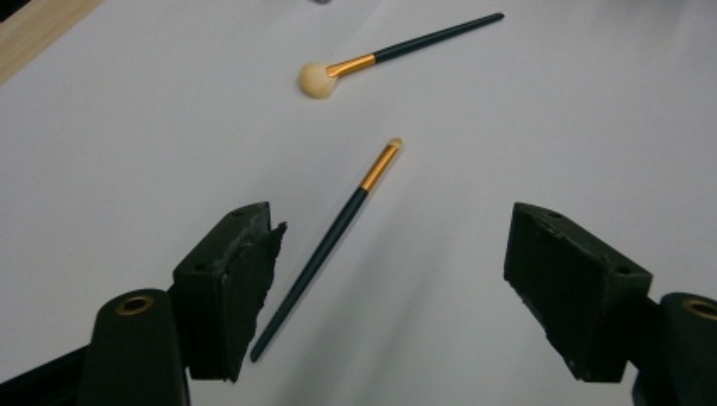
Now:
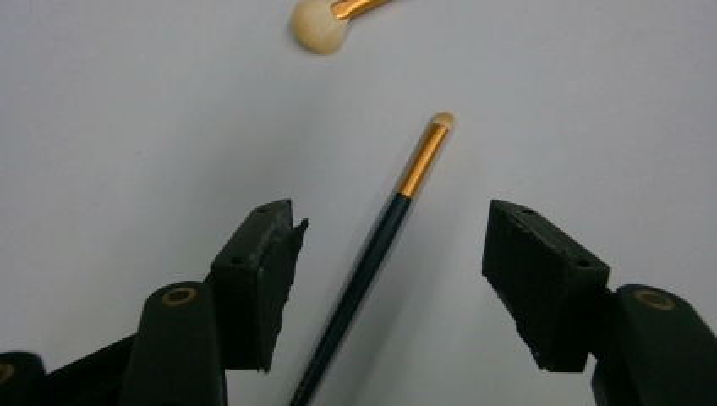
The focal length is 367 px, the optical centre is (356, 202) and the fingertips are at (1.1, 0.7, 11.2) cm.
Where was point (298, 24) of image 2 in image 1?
[303, 79]
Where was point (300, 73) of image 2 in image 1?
[299, 111]
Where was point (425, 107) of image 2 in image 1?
[385, 134]
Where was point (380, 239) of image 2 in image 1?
[334, 230]
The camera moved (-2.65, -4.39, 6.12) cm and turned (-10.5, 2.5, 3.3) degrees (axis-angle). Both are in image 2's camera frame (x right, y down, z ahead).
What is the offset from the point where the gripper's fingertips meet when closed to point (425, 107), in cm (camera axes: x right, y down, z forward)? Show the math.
Same point in image 1: (385, 134)
Lens distortion: small
With the camera's turn undone = (385, 134) rotated by (10.5, -2.5, -3.3) degrees = (364, 60)
Shift in x = 364 - 425 = -61 px
Pixels from centre = 364 - 356 = 8 px
Depth = (focal length * move right - pixels from centre * move ahead) / shift = (367 * (-2.65) - 8 * 6.12) / (-61) = (-972.55 - 48.96) / (-61) = -1021.51 / (-61) = 16.7 cm
Right of the camera = (x - centre x) * depth / focal length = (425 - 356) * 16.7 / 367 = 3.1 cm
Down from the camera = (y - centre y) * depth / focal length = (107 - 202) * 16.7 / 367 = -4.3 cm
Offset = (right, down, depth) - fingertips = (3.1, -4.3, 16.7) - (1.1, 0.7, 11.2) = (2.0, -5.0, 5.5) cm
Is that point where the fingertips would close? no
